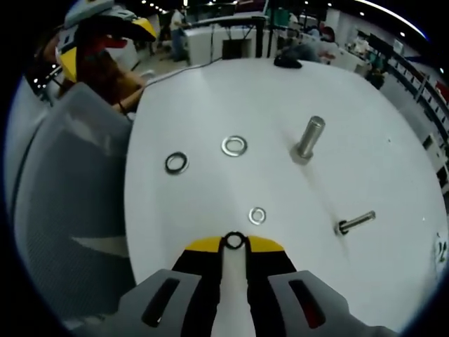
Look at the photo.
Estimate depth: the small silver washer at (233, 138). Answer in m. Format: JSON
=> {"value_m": 0.21}
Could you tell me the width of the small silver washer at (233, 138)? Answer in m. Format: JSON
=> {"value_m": 0.04}
